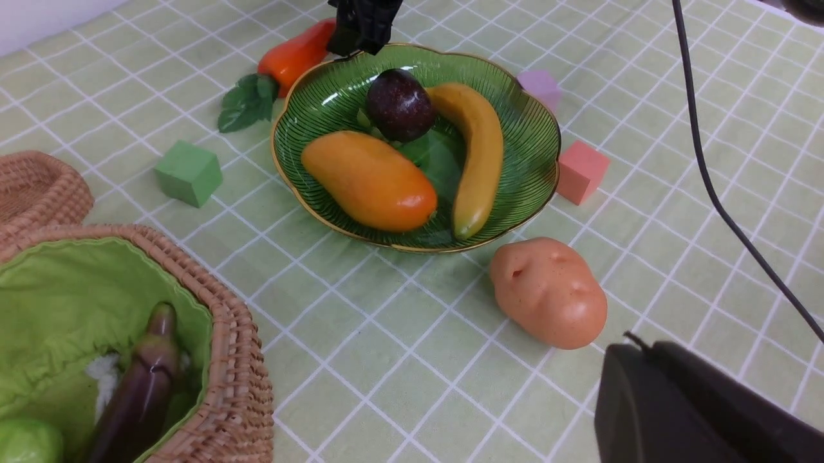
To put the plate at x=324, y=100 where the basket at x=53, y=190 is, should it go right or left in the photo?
left
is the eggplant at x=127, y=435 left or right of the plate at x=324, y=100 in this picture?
left
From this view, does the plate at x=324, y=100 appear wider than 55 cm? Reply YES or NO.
NO
